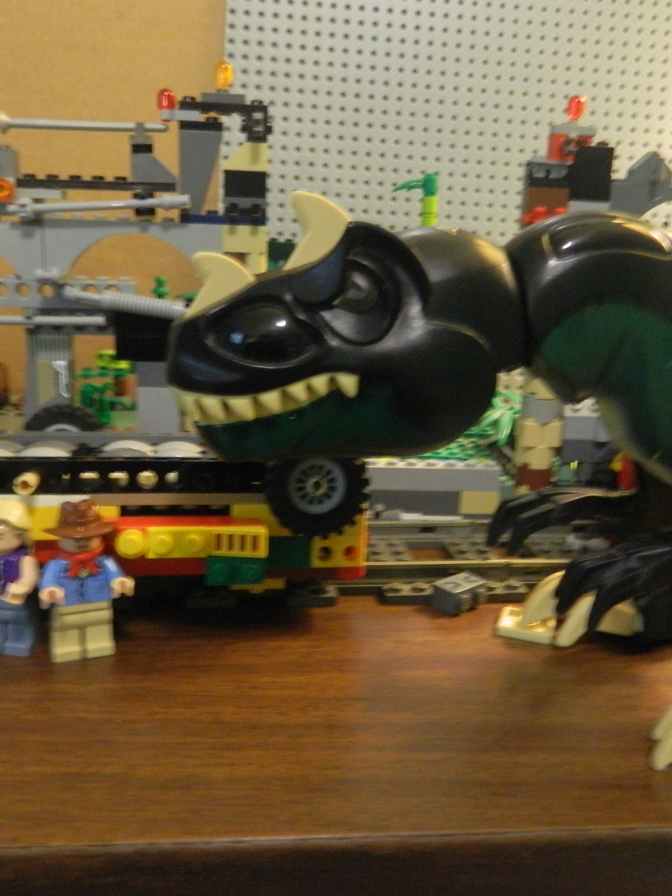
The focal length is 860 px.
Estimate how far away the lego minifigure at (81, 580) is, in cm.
22.8
